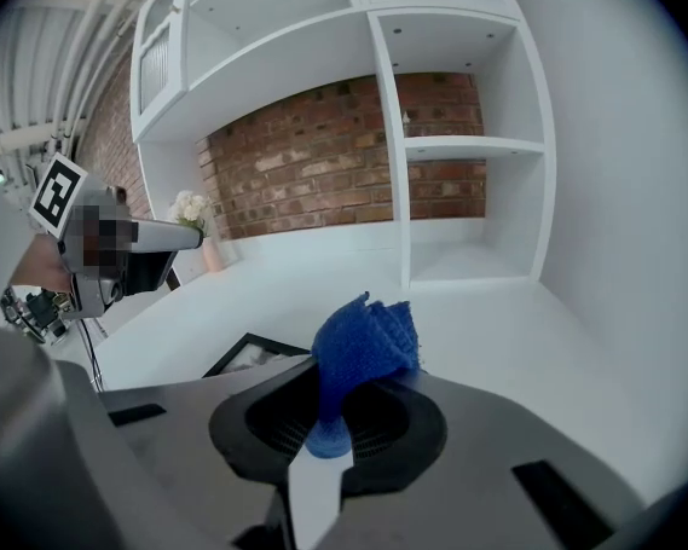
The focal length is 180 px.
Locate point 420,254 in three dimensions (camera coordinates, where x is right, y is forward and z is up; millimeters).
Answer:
(192, 443, 51)

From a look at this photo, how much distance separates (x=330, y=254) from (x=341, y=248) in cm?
4.0

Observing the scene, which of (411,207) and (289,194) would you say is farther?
(289,194)

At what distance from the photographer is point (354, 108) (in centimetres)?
44.1

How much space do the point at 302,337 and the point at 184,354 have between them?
21.5 cm

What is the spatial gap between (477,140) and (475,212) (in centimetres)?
39.1

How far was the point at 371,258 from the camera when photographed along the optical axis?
50.0 centimetres

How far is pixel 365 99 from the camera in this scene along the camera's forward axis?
0.422 m

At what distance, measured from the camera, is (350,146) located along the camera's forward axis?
502mm

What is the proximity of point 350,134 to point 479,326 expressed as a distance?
1.958ft

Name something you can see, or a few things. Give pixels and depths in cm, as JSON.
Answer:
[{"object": "blue cloth", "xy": [360, 348], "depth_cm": 7.7}]

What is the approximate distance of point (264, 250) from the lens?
0.640 meters

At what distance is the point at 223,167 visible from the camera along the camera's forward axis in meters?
0.596

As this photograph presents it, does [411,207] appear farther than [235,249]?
No

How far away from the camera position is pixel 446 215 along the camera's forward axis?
547 millimetres

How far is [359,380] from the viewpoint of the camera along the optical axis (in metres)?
0.074

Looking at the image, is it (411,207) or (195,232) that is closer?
(195,232)

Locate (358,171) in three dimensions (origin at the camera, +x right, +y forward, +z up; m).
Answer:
(0.049, 0.534, 0.331)
